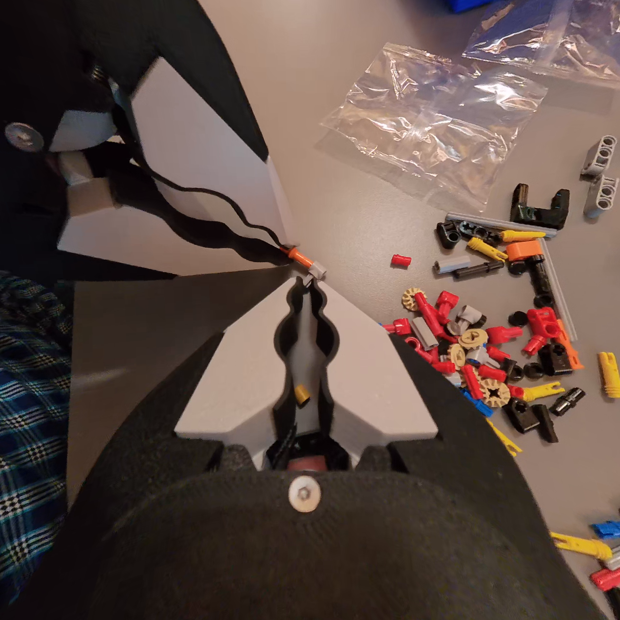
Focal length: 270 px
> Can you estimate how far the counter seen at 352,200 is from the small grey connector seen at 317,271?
5.3 cm
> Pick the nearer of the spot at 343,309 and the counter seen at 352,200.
The spot at 343,309
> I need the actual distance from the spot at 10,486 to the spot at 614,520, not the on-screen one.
26.7 cm
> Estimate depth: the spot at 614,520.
11.7 cm
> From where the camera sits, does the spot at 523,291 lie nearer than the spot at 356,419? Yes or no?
No
